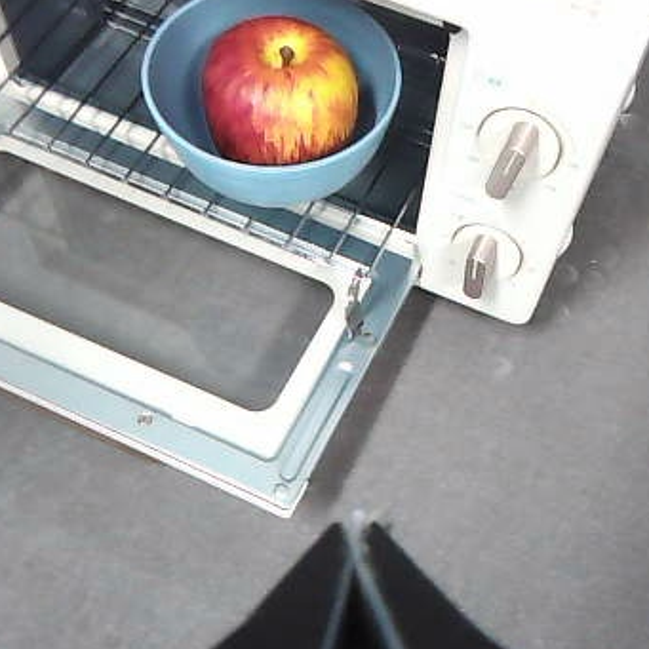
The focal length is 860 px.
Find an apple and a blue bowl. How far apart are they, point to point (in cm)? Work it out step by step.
Apple: at (280, 86), depth ≈ 37.7 cm
Blue bowl: at (176, 56), depth ≈ 41.2 cm
Offset in the image plane ≈ 5.9 cm
Depth offset = 41.2 - 37.7 = 3.5 cm
Straight-line distance = √(offset in the image plane² + depth offset²) = √(5.9² + 3.5²) = 6.9 cm
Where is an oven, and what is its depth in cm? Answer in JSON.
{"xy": [44, 248], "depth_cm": 51.0}
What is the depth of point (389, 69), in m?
0.396
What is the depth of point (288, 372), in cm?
48.1
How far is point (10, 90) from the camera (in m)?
0.505
